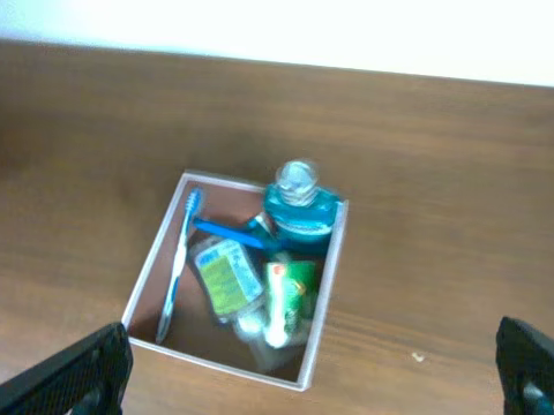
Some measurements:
Exercise: find the lateral displacement from the fingertips to the blue toothbrush seen at x=193, y=203. Answer in centimetres.
Left by 12.9 centimetres.
How far are the pincers' tips from the mouthwash bottle seen at x=300, y=205 (centimetres)?
26.2 centimetres.
How far away along the pointing direction is the blue toothbrush seen at x=193, y=203 from the gripper fingertips (centimetres)?
33.7 centimetres.
